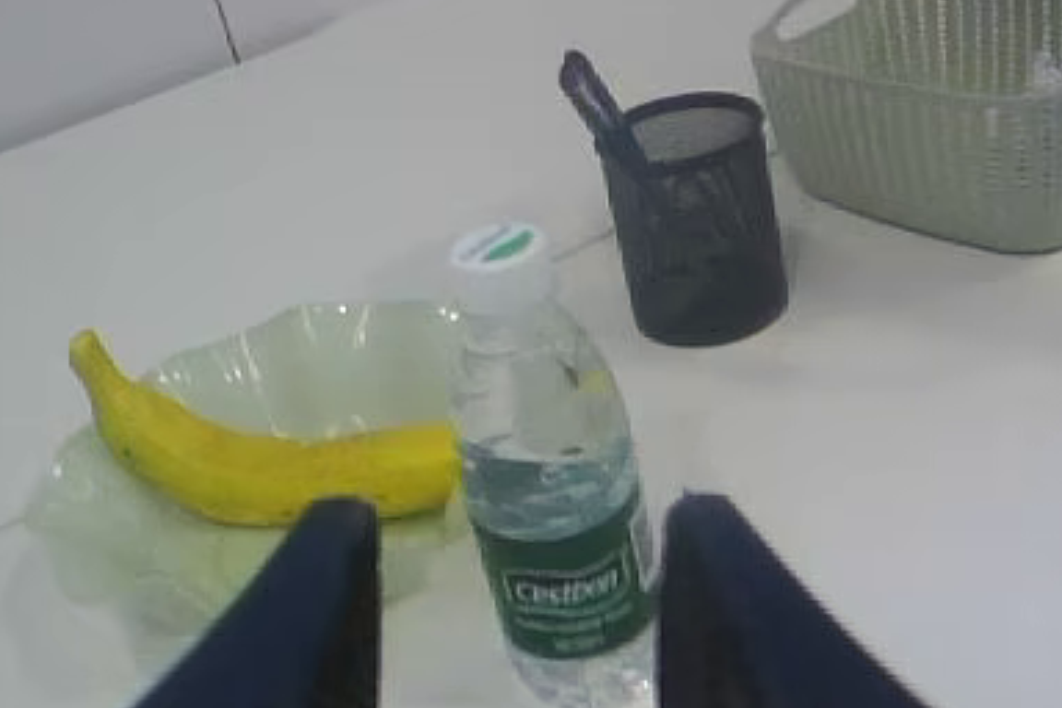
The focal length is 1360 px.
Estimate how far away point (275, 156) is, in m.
1.03
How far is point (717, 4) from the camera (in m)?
1.11
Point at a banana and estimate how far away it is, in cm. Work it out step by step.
Pixel: (233, 477)
Edges: (93, 410), (444, 502)
Size in the image = sqrt((444 - 93)**2 + (502 - 410)**2) = 363 px
Real size ~ 16.7 cm
Distance from the camera = focal length * real size / size in the image = 1360 * 16.7 / 363 = 62.6 cm
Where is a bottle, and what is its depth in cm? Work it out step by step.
Pixel: (554, 496)
Edges: (467, 485), (632, 451)
Size in the image = sqrt((632 - 467)**2 + (485 - 451)**2) = 168 px
Real size ~ 5.5 cm
Distance from the camera = focal length * real size / size in the image = 1360 * 5.5 / 168 = 44.5 cm
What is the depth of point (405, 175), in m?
0.94
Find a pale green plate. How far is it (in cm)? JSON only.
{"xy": [319, 371], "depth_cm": 67.0}
